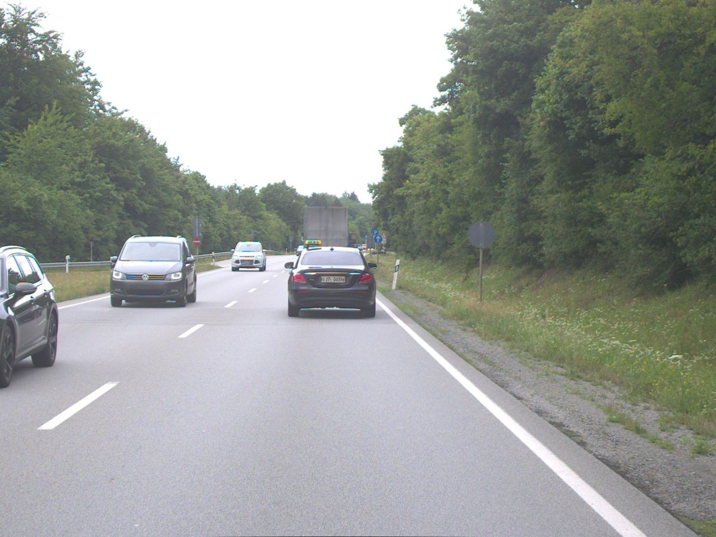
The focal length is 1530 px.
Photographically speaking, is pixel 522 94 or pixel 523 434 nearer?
pixel 523 434

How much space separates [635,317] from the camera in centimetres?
2888

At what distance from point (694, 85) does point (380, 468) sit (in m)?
10.8

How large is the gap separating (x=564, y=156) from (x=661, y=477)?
2831 cm

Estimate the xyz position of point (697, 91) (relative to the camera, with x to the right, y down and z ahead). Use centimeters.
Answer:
(434, -225, 1964)

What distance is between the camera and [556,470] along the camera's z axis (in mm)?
10324

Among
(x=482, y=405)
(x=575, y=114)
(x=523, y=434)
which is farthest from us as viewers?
(x=575, y=114)

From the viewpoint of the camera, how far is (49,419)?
42.9 feet

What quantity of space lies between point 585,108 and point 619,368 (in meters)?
15.8

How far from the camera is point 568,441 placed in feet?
38.7

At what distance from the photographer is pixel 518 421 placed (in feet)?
43.0

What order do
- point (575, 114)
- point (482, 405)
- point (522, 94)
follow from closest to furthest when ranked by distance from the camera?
point (482, 405), point (575, 114), point (522, 94)

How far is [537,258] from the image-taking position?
4998 cm

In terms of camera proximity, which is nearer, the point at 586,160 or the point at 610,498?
the point at 610,498

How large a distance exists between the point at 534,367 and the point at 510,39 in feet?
90.0

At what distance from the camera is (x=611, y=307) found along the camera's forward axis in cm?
3192

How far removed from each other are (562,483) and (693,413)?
449 cm

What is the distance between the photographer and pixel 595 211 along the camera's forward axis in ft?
124

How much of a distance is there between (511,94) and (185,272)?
1382 centimetres

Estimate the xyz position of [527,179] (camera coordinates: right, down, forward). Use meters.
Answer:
(5.78, -3.02, 52.30)

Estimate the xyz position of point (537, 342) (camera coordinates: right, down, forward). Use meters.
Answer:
(2.77, 1.13, 23.74)

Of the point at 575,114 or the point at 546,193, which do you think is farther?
the point at 546,193

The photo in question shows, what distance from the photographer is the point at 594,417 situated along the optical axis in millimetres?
13847
